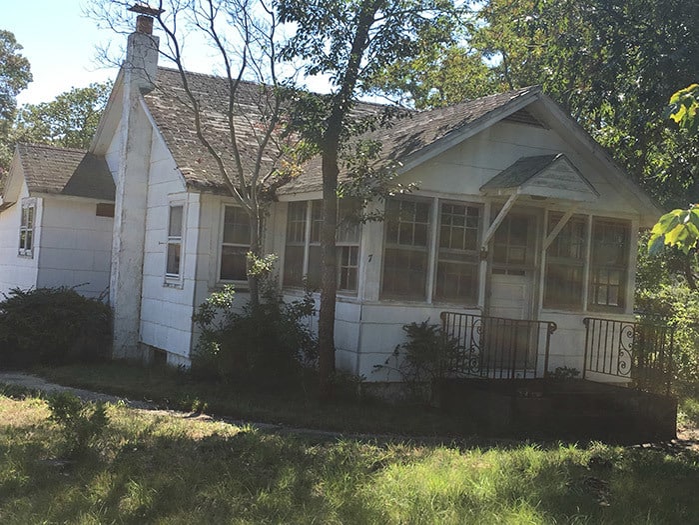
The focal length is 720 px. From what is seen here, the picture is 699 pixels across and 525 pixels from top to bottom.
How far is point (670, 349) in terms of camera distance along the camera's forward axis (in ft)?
33.2

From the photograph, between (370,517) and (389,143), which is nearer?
(370,517)

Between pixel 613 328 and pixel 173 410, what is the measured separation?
6636 mm

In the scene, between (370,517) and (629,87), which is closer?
(370,517)

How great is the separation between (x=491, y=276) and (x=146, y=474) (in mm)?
6711

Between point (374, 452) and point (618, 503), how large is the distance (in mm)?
2427

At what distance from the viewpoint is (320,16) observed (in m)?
9.65

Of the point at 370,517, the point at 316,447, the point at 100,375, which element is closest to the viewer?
the point at 370,517

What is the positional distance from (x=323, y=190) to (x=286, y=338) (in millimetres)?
2203

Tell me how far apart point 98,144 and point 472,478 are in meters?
13.7

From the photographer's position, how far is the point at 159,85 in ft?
48.3

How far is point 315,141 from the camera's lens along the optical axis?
9633 millimetres

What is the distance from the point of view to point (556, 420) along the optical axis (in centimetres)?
970

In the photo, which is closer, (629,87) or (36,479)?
(36,479)

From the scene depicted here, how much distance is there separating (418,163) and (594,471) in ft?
15.9

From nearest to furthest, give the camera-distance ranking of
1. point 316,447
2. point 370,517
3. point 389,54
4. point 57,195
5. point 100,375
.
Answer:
1. point 370,517
2. point 316,447
3. point 389,54
4. point 100,375
5. point 57,195

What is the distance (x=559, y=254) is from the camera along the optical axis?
39.1 feet

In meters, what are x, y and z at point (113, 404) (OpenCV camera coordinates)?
(-3.22, 1.93, 9.80)

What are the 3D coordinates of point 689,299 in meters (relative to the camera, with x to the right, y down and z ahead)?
(7.62, 0.83, 16.14)

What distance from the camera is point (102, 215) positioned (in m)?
16.0

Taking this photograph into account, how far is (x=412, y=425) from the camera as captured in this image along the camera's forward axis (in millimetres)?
9398

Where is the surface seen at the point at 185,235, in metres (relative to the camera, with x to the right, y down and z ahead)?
(-2.90, -0.48, 12.73)

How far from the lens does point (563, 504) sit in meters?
5.88
